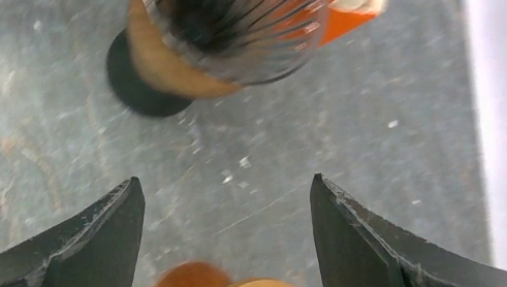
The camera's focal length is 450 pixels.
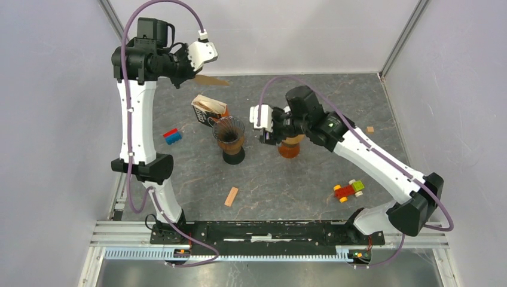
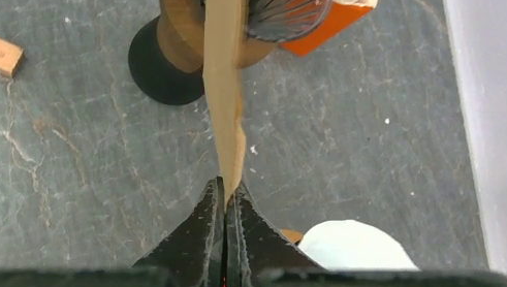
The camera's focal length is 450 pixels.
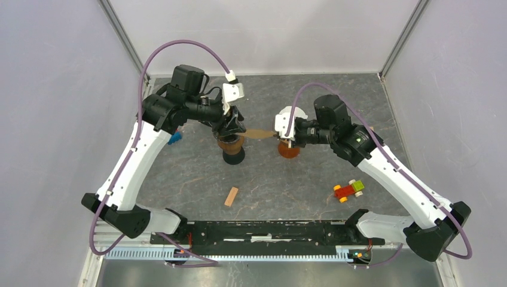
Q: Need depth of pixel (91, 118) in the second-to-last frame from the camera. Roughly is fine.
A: I'd estimate 41 centimetres.
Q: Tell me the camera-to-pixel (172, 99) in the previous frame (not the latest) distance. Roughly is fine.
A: It's roughly 43 centimetres from the lens.
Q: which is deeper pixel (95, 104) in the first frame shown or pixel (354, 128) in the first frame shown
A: That's pixel (354, 128) in the first frame shown.
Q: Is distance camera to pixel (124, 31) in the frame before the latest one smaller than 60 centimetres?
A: Yes.
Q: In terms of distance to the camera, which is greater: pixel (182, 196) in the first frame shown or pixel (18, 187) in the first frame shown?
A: It's pixel (182, 196) in the first frame shown.
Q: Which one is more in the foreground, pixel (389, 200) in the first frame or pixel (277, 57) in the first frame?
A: Pixel (277, 57) in the first frame is in front.
